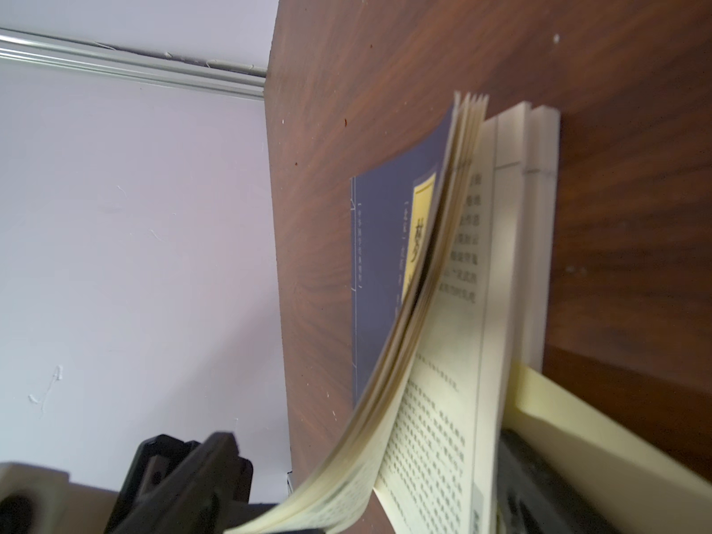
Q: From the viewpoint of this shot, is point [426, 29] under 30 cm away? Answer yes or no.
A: Yes.
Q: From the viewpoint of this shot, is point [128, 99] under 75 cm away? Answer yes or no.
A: Yes.
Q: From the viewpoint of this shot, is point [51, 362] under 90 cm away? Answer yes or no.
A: Yes.
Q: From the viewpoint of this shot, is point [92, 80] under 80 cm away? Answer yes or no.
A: Yes.
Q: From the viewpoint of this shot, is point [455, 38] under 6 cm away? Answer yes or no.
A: No.
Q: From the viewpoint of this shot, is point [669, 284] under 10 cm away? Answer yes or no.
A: Yes.
